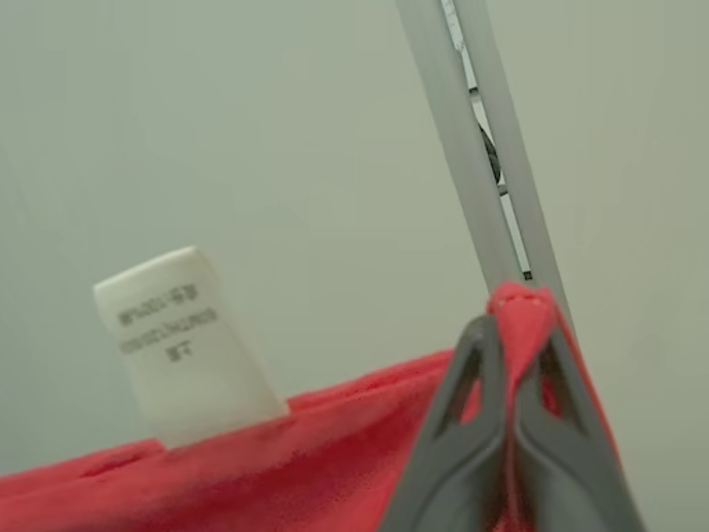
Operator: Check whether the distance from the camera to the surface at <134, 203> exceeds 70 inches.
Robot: No.
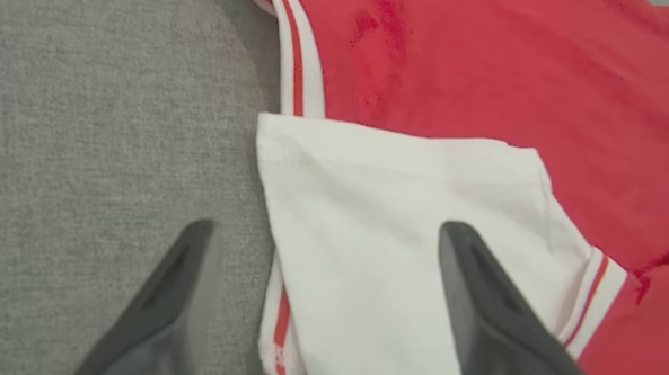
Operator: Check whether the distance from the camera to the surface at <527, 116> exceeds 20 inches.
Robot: No.
